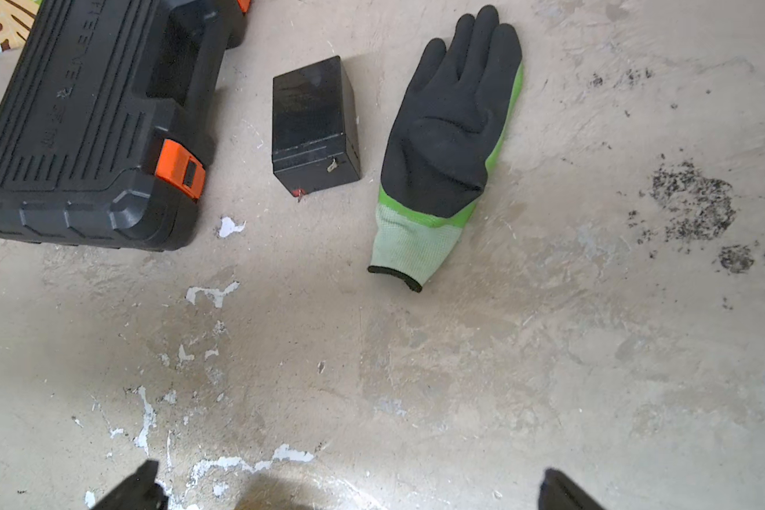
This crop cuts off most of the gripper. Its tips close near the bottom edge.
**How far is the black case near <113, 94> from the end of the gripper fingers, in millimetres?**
436mm

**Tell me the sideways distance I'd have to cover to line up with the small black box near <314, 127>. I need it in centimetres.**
2.6cm to the left

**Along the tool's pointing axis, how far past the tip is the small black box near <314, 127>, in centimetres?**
29.4cm

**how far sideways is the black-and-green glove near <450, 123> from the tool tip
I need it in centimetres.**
9.0cm to the right

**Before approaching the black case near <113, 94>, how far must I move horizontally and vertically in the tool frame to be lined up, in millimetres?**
234mm to the left, 61mm up

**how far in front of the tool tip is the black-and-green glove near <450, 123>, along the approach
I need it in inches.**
11.3in

